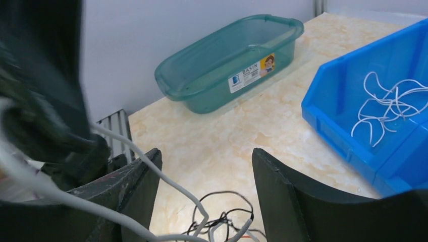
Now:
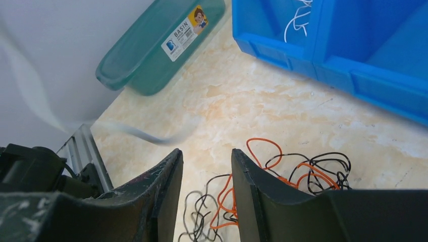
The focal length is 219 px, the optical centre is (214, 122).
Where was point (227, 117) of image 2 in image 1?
hidden
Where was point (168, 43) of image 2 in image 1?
[234, 77]
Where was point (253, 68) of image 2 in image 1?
[306, 135]
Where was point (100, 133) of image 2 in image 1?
[137, 127]
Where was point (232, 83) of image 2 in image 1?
[283, 141]
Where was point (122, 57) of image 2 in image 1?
[181, 64]
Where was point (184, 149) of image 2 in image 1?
[221, 185]
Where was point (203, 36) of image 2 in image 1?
[264, 78]
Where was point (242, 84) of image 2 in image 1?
[292, 147]
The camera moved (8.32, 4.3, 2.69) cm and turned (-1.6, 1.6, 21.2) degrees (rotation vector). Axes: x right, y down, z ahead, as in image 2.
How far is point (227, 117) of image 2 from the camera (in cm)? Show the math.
In image 1: hidden, so can't triangulate
Depth ~ 32.7 cm
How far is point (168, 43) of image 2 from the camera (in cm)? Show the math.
In image 1: (234, 77)
Lens distortion: small
With the camera's turn undone = (234, 77) rotated by (1.6, -1.6, -21.2) degrees = (209, 68)
Parallax in x = 209 - 168 = 41 px
Pixels from centre = 209 - 214 = -5 px
Depth = (focal length * move right - pixels from centre * move ahead) / parallax = (219 * 8.32 - (-5) * 2.69) / 41 = (1822.08 - (-13.45)) / 41 = 1835.53 / 41 = 44.8 cm
